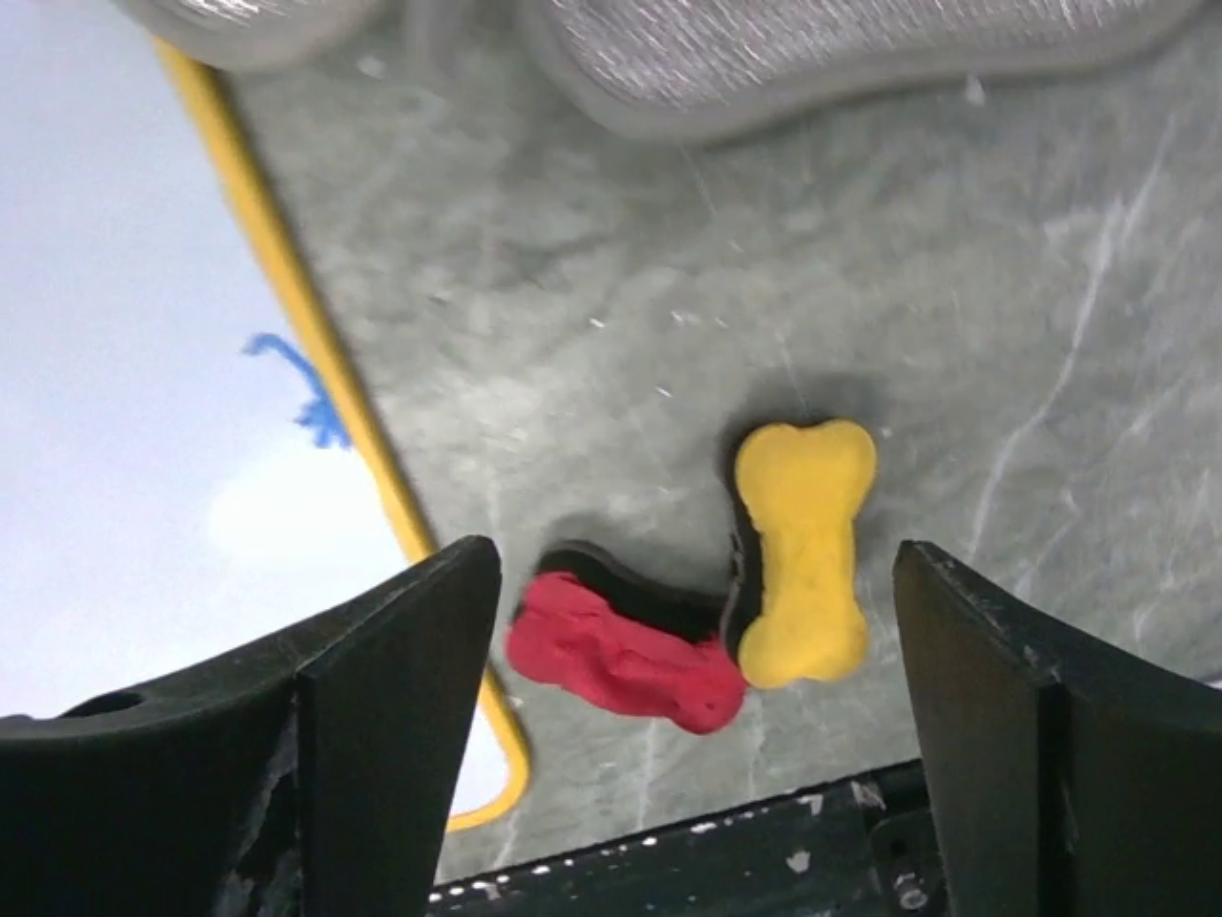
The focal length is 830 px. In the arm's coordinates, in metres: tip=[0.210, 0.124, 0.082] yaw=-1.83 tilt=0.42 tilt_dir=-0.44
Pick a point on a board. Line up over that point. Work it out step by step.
Board: at (161, 505)
Going straight down, the gripper lands at: (687, 395)
Error right in the image ~ -0.138 m
Error up in the image ~ -0.023 m
Image right, in the arm's axes = (cos(yaw), sin(yaw)) = (cos(-1.83), sin(-1.83)) = (-0.256, -0.967)
Image up, in the arm's axes = (-sin(yaw), cos(yaw)) = (0.967, -0.256)
Move = error right * image right + error up * image up = -0.138 * (-0.256, -0.967) + (-0.023) * (0.967, -0.256) = (0.013, 0.139) m
Goal = tip + move = (0.210, 0.124) + (0.013, 0.139) = (0.223, 0.263) m
Length of the move = sqrt(0.013**2 + 0.139**2) = 0.140 m
Already lined up (within 0.02 m)? 0.140 >= 0.02, so no
